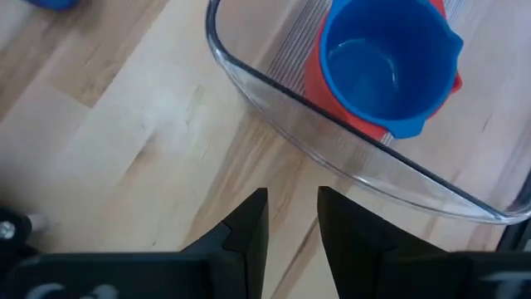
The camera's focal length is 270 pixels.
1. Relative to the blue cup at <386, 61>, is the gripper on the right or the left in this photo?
left
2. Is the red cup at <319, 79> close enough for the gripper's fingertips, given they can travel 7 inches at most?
Yep
